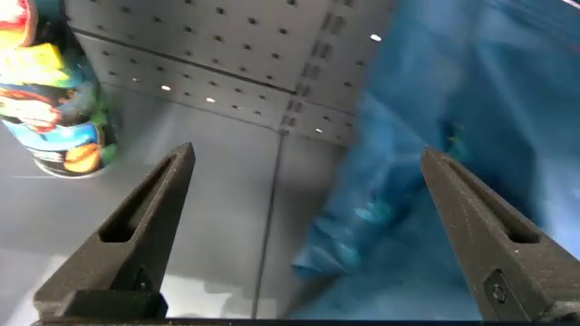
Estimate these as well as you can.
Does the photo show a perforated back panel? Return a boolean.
true
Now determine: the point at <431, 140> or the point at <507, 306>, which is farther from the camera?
the point at <431, 140>
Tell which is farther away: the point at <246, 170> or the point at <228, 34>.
the point at <246, 170>
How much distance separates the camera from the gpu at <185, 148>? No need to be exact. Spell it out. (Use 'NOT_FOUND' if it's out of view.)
NOT_FOUND
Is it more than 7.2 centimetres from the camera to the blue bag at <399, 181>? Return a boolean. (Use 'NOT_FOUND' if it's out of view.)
true
